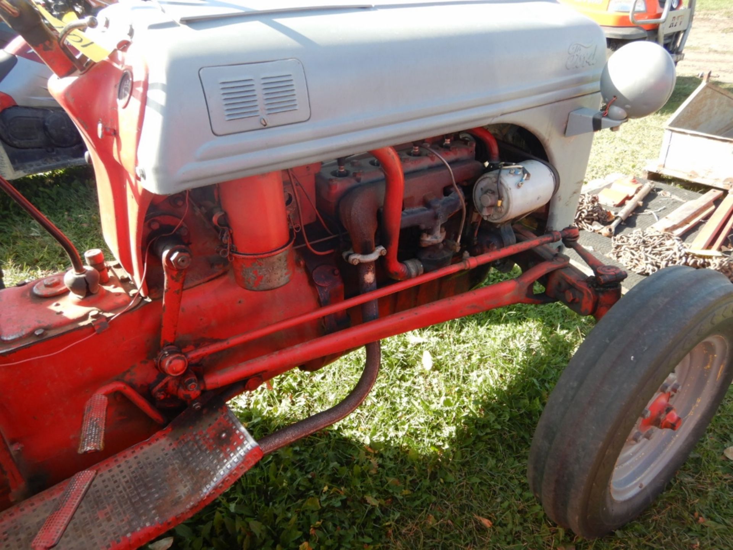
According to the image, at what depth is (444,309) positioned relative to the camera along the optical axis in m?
1.93

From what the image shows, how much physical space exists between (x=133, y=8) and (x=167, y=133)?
448 millimetres

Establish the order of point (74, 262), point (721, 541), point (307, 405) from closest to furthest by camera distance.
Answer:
point (74, 262), point (721, 541), point (307, 405)

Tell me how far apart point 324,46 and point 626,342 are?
4.08 ft

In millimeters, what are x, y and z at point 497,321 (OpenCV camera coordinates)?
(723, 258, 2975)

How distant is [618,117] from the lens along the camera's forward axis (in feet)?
6.24

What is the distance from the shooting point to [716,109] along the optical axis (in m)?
4.64

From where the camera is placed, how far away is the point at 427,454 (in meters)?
2.28

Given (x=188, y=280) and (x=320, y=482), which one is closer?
(x=188, y=280)

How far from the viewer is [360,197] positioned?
1.75 meters

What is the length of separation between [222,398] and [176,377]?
0.18 m

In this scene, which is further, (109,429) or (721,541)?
(721,541)

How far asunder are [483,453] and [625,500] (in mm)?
559

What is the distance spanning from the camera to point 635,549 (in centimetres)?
195

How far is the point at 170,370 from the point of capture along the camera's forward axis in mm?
1569

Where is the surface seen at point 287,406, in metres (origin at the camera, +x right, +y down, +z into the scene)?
(-0.37, 0.61, 2.49)

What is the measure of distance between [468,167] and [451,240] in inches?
11.2

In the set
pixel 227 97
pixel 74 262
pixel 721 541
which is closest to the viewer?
pixel 227 97

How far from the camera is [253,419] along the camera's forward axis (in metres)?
2.41

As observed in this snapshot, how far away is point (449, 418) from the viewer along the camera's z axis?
95.3 inches

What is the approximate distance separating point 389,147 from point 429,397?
53.7 inches

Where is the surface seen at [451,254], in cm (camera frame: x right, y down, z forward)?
(32, -8, 205)

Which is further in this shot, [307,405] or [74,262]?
[307,405]
